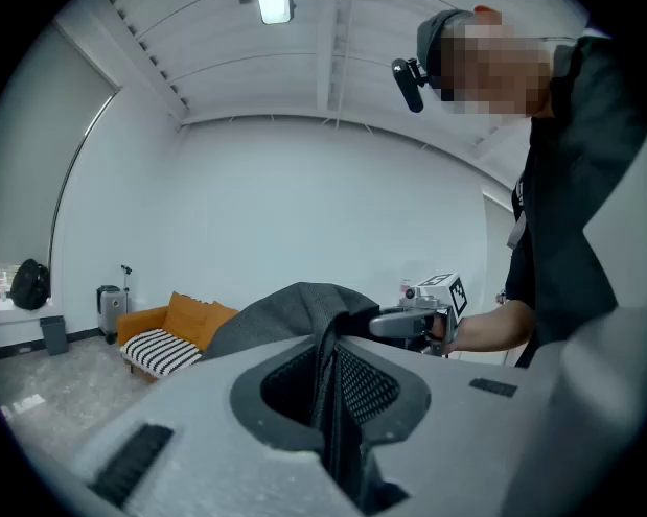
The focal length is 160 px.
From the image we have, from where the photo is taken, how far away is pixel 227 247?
1292 mm

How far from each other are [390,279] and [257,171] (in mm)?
1590

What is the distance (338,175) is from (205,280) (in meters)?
1.571

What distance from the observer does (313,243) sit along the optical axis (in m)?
1.310

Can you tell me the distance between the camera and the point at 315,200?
1340 mm

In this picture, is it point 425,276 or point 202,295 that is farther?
point 202,295

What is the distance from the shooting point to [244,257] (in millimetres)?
1289

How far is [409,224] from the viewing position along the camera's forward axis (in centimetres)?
134.0

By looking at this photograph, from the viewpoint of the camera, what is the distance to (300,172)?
1358mm

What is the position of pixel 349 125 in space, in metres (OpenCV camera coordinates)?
(0.281, -1.450, 1.406)

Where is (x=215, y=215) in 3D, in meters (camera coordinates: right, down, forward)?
(-1.028, -0.411, 1.311)

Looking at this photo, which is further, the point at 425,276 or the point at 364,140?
the point at 364,140

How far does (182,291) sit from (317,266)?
1.368 metres

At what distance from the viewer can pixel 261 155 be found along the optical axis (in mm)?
1366

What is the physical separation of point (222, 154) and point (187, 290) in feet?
4.845

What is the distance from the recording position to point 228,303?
4.093ft

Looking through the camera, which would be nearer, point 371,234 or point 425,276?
point 425,276
